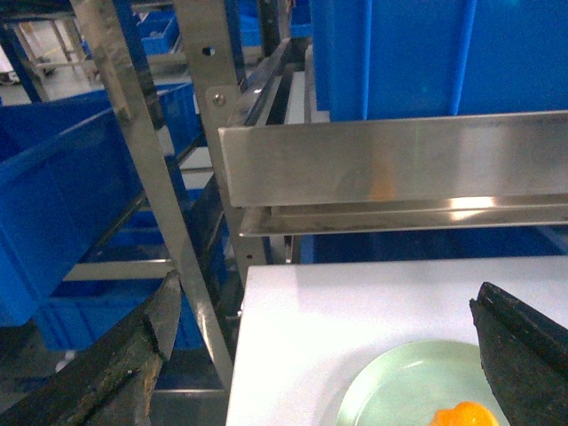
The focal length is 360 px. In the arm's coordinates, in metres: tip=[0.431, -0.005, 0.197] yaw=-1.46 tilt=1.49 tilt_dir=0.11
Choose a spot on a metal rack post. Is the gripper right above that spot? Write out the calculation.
Metal rack post: pixel (161, 177)
Spot straight below the gripper: below the picture
Gap right in the picture ≈ -0.172 m
Gap up in the picture ≈ 0.308 m
Picture right, in the arm's axes = (cos(yaw), sin(yaw)) = (cos(-1.46), sin(-1.46)) = (0.111, -0.994)
Picture up, in the arm's axes = (-sin(yaw), cos(yaw)) = (0.994, 0.111)
Move = gap right * picture right + gap up * picture up = -0.172 * (0.111, -0.994) + 0.308 * (0.994, 0.111) = (0.287, 0.205) m
Goal = tip + move = (0.431, -0.005) + (0.287, 0.205) = (0.718, 0.200) m
Distance to move = sqrt(0.287^2 + 0.205^2) = 0.353 m
Lined up (within 0.02 m)? 0.353 >= 0.02, so no
